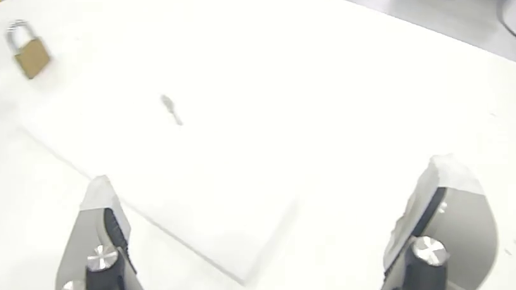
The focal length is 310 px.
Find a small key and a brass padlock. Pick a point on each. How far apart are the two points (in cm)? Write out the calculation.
Small key: pixel (166, 100), depth ≈ 34.0 cm
Brass padlock: pixel (31, 56), depth ≈ 36.5 cm
Gap across the image ≈ 18.0 cm
Depth gap = 36.5 - 34.0 = 2.5 cm
Straight-line distance = √(gap across the image² + depth gap²) = √(18.0² + 2.5²) = 18.2 cm
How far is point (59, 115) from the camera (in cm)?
32.8
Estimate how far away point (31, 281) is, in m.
0.225
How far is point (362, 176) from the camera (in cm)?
28.4
